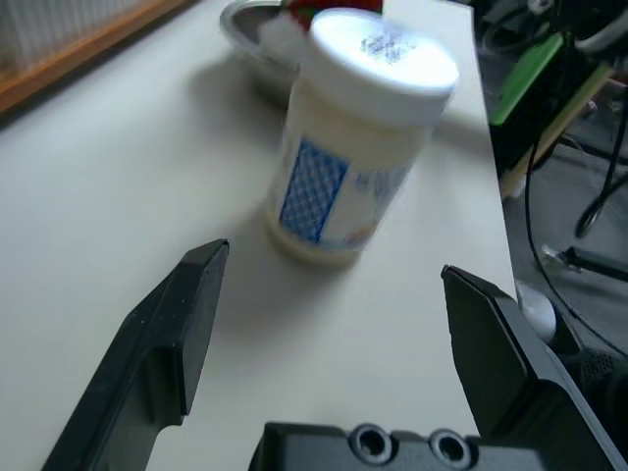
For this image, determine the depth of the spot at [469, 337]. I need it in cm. 9 cm or so.
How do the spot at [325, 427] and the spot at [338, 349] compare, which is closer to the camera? The spot at [325, 427] is nearer.
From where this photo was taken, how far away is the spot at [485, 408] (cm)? 8 cm or so.
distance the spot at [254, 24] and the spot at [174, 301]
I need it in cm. Estimated: 30 cm.
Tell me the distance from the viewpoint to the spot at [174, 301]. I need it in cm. I'd say 8 cm.
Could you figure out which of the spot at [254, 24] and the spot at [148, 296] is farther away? The spot at [254, 24] sits farther back.
